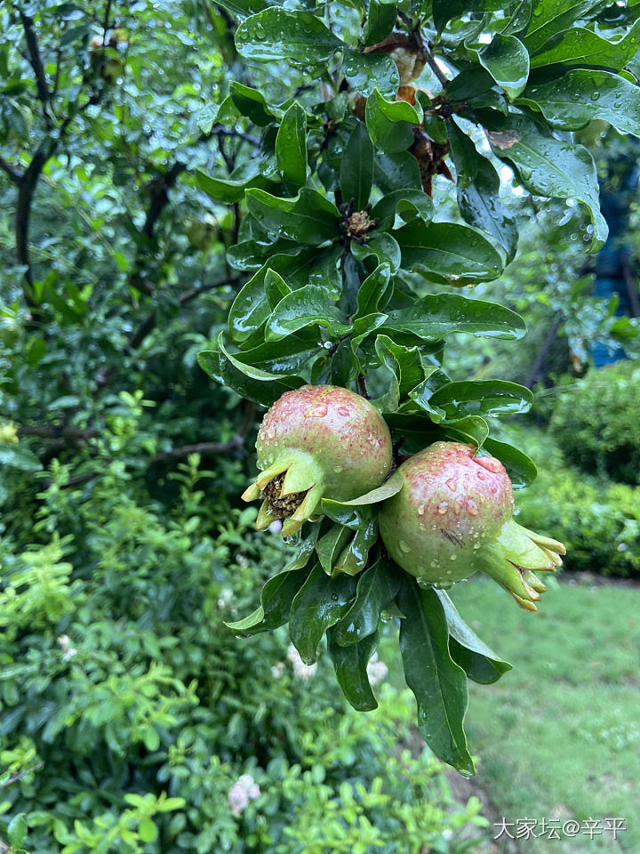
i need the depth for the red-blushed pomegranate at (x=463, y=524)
about 24.2 centimeters
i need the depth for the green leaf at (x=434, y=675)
about 26.3 centimeters
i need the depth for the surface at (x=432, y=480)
about 24.3 centimeters
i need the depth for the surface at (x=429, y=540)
about 24.0 centimeters
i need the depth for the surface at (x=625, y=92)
about 27.4 centimeters
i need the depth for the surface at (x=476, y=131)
about 29.9 centimeters
